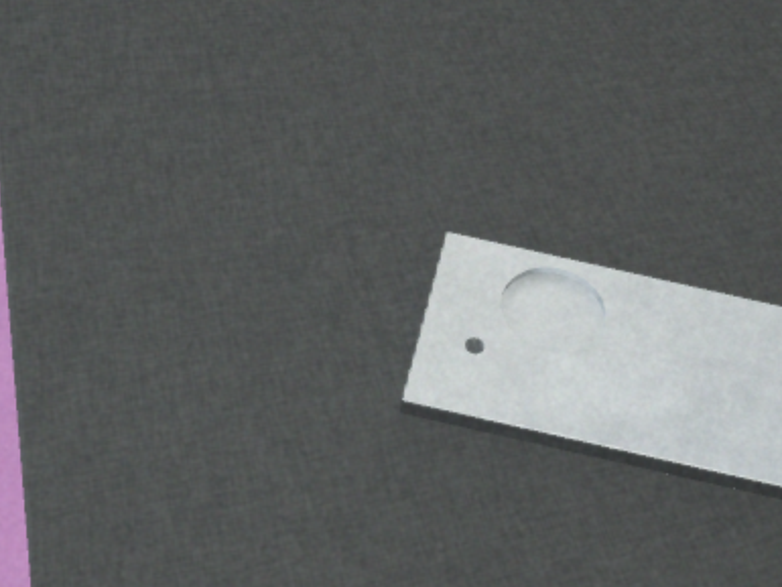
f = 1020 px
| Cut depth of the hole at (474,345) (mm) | 6 |
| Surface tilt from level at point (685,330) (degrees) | 0 |
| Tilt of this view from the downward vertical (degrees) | 38 |
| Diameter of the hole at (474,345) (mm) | 7 |
